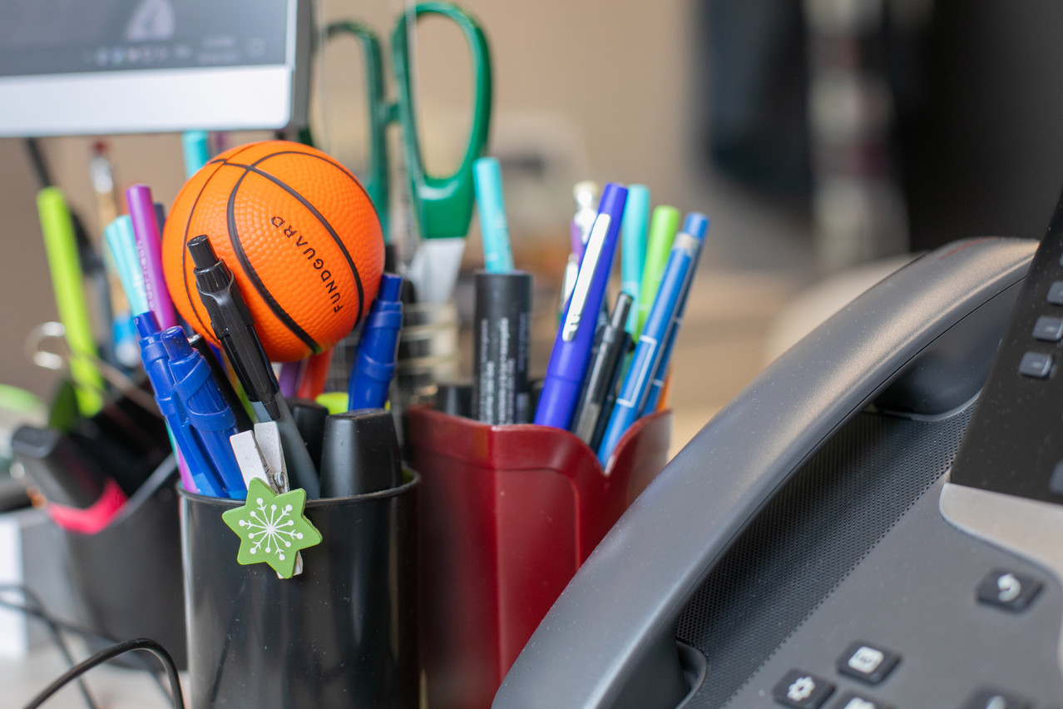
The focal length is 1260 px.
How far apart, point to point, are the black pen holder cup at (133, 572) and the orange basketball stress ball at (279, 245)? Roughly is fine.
0.16 m
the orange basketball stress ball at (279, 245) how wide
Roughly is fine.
0.06 m
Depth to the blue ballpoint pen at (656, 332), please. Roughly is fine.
0.38 m
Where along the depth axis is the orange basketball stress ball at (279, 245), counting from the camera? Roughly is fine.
0.33 m
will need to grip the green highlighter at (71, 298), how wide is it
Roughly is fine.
0.01 m
